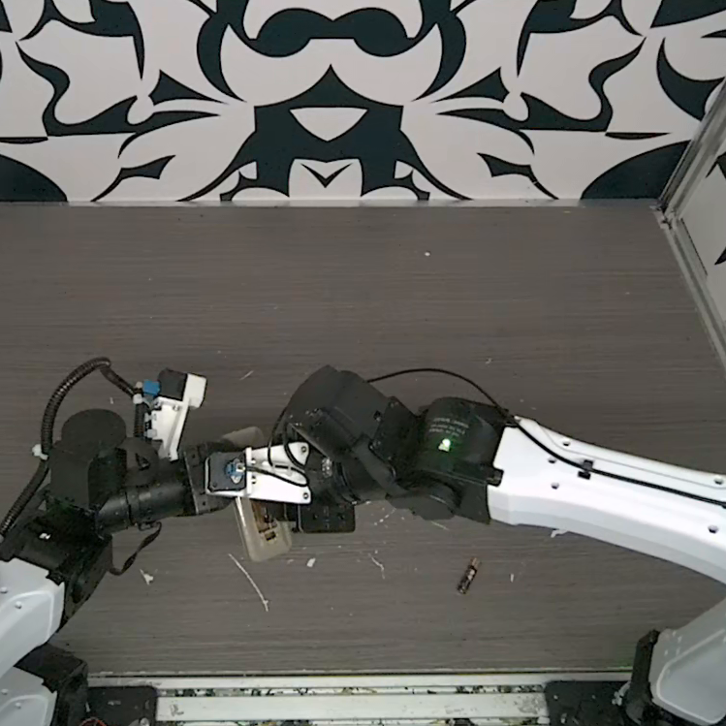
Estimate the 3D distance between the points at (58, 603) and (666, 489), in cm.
46.4
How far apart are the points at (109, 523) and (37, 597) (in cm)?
11.5
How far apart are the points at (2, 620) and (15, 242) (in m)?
0.804
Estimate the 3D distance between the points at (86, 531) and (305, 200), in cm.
74.6
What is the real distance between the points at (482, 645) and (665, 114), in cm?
82.9
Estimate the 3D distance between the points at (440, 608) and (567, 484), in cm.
41.3
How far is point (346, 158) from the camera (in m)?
1.204
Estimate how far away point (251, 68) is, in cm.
107.8
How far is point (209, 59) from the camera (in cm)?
106.5
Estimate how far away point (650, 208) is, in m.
1.255
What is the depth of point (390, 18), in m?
1.021
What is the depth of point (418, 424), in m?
0.584
